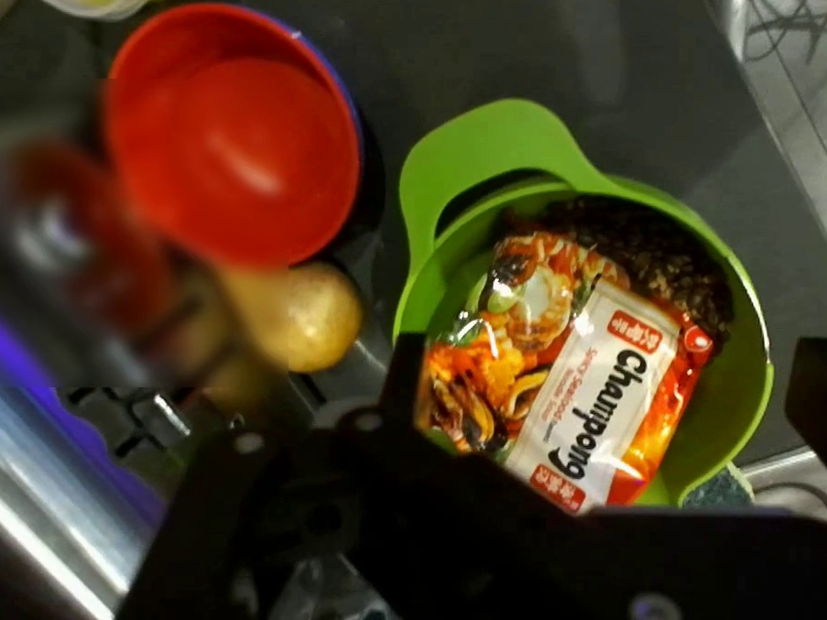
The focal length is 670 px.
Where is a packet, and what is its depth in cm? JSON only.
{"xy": [567, 360], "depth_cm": 35.6}
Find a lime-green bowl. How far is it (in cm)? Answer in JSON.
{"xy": [510, 137], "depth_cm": 30.1}
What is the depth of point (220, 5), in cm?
32.4
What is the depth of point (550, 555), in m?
0.078
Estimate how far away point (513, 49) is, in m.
0.363
